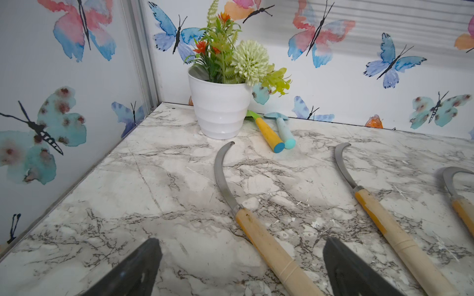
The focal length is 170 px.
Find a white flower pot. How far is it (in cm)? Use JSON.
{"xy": [221, 102], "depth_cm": 28.7}
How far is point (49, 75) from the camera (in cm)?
24.5
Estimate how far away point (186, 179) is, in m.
0.265
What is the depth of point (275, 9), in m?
0.379
